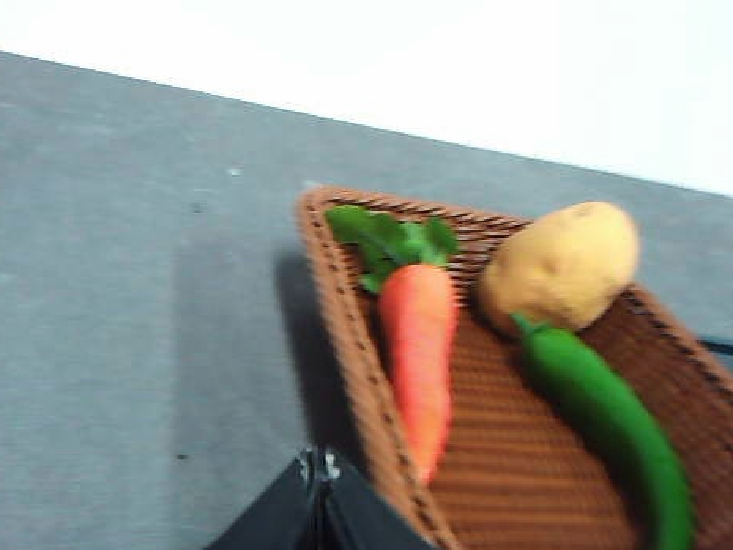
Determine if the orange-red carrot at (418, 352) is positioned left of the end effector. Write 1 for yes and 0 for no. 0
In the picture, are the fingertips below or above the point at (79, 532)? above
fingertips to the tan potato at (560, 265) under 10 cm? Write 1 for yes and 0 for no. 0
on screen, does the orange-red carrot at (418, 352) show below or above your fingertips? above
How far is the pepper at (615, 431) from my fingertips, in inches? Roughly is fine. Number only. 9
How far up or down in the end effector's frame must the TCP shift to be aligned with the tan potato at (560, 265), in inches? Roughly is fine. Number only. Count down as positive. 1
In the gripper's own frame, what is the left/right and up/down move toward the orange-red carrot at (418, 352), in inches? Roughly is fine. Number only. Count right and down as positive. (2, 2)
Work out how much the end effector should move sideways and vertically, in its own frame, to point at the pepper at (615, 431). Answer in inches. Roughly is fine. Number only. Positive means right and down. (5, 3)
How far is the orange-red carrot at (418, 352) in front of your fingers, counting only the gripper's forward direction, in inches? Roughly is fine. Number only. 7
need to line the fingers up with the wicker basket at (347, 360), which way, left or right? right
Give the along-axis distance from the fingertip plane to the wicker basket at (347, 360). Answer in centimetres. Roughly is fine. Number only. 13
